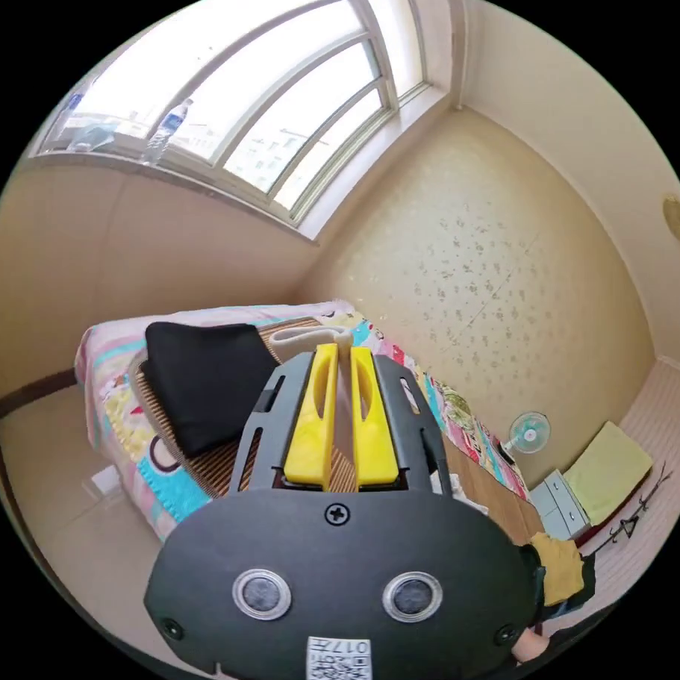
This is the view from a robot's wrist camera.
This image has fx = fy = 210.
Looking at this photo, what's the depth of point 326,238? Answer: Depth: 216.8 centimeters.
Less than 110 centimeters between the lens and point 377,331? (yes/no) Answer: No.
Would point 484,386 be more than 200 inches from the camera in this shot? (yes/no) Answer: No.
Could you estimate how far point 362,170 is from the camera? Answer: That's 176.4 centimeters.
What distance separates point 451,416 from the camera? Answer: It's roughly 161.6 centimeters from the lens.
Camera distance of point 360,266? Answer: Point 360,266 sits about 221.9 centimeters away.
